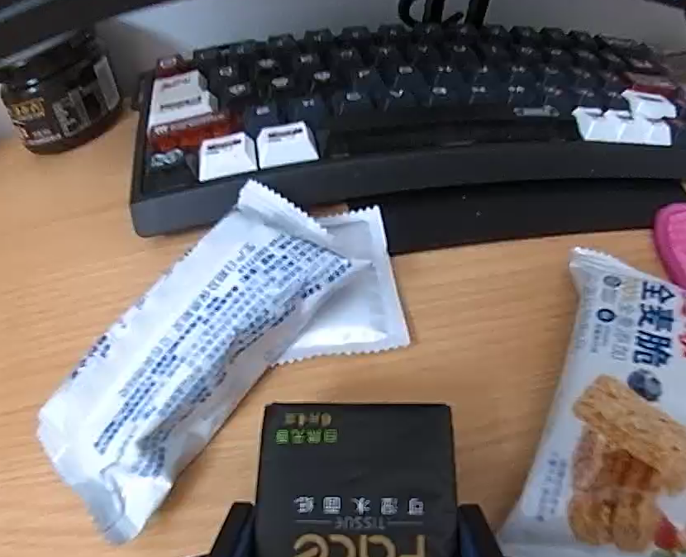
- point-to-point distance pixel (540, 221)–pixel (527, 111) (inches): 2.0
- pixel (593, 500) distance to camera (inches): 4.2
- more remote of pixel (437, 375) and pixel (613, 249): pixel (613, 249)
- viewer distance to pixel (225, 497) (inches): 5.1
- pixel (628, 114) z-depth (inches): 8.4
